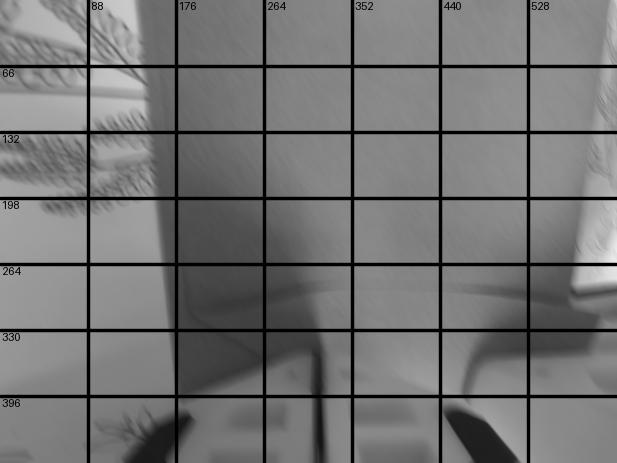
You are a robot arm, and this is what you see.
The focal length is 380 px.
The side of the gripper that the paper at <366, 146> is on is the right.
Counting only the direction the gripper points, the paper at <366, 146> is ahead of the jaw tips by 0.5 inches.
